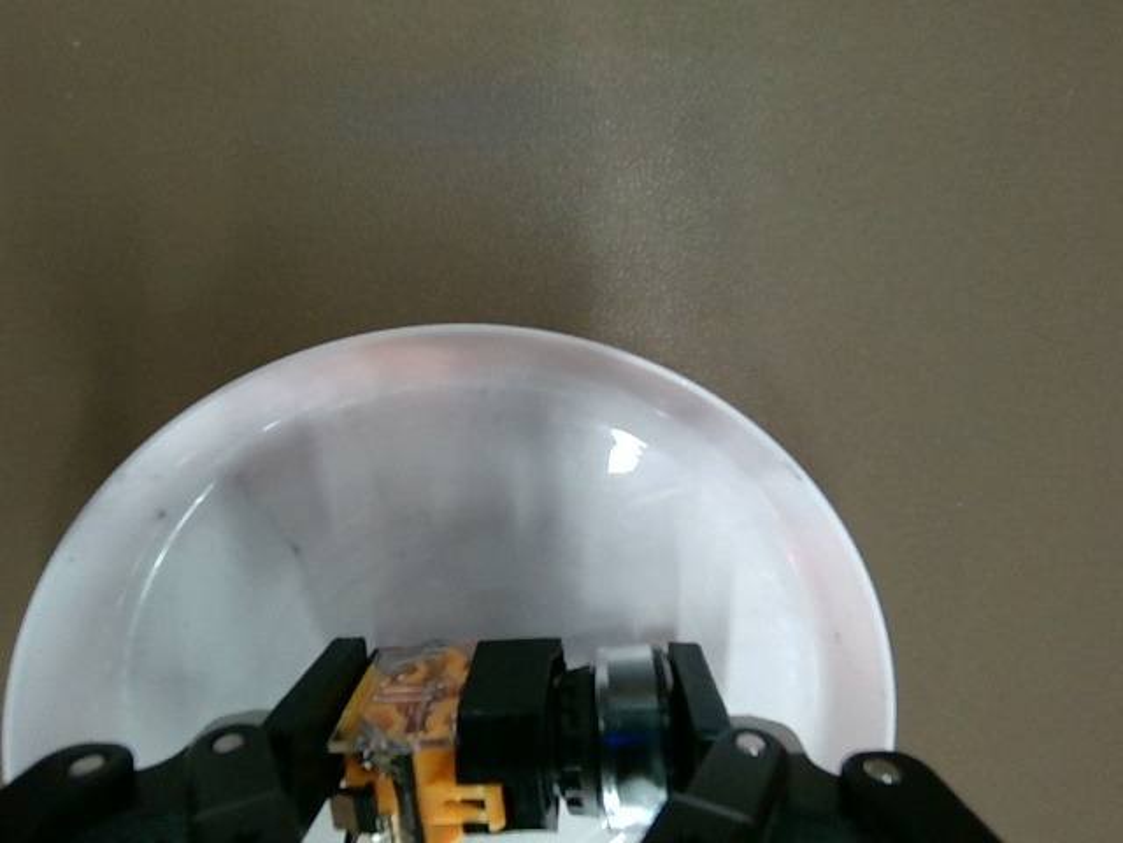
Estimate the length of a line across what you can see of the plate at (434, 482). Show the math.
Physical span ≈ 15.6 cm
Edges: (54, 552), (851, 543)
Apparent span = √((851 - 54)² + (552 - 543)²) = 797 px
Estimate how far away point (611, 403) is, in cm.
14.4
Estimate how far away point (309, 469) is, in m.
0.145
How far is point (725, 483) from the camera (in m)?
0.150
